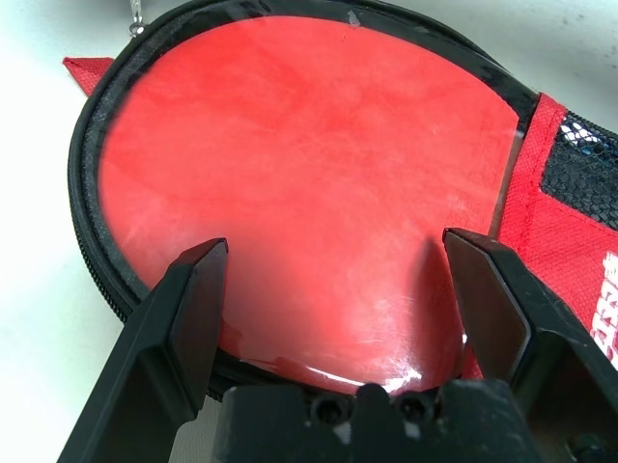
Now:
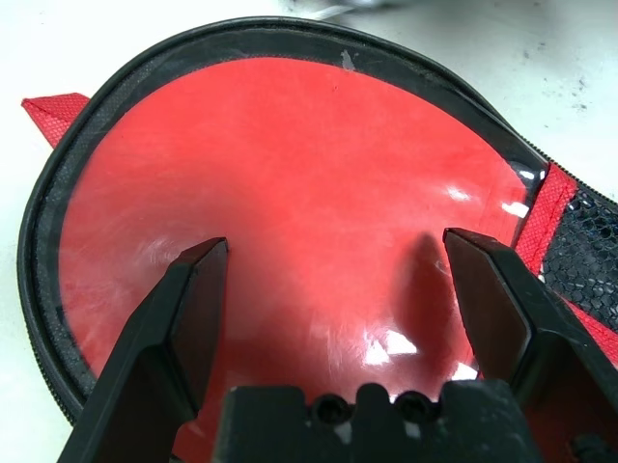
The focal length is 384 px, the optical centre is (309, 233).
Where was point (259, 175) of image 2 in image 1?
[328, 70]
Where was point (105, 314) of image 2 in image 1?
[197, 137]
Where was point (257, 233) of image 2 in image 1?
[321, 106]
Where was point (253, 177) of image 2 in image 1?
[323, 71]
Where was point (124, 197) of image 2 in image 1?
[222, 67]
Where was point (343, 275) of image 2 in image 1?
[387, 145]
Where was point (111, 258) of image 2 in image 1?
[207, 104]
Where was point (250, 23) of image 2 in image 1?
out of view
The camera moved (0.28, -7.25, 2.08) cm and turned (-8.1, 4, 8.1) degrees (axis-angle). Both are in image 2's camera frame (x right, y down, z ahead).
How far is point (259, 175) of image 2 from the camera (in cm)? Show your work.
Same point in image 1: (328, 70)
Lens distortion: small
Without the rotation = (328, 70) rotated by (8.1, -4, -8.1) degrees = (273, 2)
Parallax in y = 2 − 175 = -173 px
Pixels from centre = 2 − 233 = -231 px
Depth = (focal length × move down − pixels from centre × move ahead) ÷ parallax = (384 × (-7.25) − (-231) × 2.08) ÷ (-173) = (-2784 − (-480.48)) ÷ (-173) = -2303.52 ÷ (-173) = 13.3 cm
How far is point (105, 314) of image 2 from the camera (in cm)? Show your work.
Same point in image 1: (197, 137)
Lens distortion: small
Without the rotation = (197, 137) rotated by (8.1, -4, -8.1) degrees = (144, 94)
Parallax in y = 94 − 314 = -220 px
Pixels from centre = 94 − 233 = -139 px
Depth = (focal length × move down − pixels from centre × move ahead) ÷ parallax = (384 × (-7.25) − (-139) × 2.08) ÷ (-220) = (-2784 − (-289.12)) ÷ (-220) = -2494.88 ÷ (-220) = 11.3 cm
